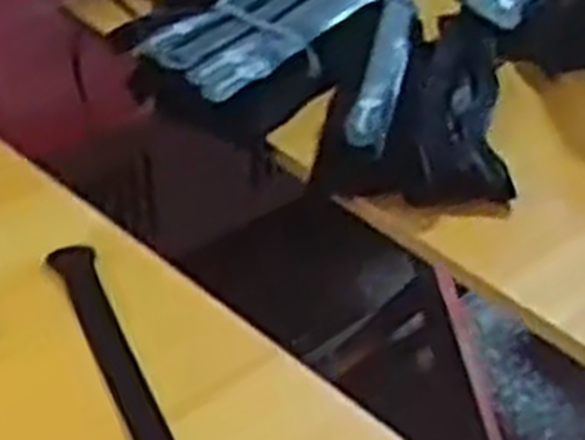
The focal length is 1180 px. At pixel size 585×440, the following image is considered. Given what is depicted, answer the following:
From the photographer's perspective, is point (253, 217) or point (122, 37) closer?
point (122, 37)

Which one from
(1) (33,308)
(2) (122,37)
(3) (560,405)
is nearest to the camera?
(1) (33,308)

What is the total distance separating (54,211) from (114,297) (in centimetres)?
8.7

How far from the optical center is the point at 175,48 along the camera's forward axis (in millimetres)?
879

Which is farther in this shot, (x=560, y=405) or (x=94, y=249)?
(x=560, y=405)

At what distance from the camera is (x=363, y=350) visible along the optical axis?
1.235m

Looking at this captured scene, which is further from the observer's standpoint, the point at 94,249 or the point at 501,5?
the point at 501,5

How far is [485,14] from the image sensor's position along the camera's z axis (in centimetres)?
94.7

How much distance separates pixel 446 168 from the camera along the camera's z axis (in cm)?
78.1

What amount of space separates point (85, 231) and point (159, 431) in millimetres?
159

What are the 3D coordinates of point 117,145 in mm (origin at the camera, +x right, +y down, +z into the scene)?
(-162, -68, 1134)

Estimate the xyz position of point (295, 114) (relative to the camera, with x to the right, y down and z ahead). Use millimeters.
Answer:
(3, -75, 862)

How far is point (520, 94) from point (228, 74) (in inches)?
9.64

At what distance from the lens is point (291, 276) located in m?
1.408

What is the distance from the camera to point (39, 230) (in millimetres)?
701

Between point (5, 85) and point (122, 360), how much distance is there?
20.44 inches

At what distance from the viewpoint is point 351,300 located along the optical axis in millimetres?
1372

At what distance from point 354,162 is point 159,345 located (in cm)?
22.8

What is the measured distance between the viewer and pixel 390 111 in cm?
79.6

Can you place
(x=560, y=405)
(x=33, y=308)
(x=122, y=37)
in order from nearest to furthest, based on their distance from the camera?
1. (x=33, y=308)
2. (x=122, y=37)
3. (x=560, y=405)

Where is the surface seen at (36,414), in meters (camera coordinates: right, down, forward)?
(-0.126, 0.096, 0.594)

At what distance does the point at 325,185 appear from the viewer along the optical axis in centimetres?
81.9

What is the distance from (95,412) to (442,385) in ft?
2.270
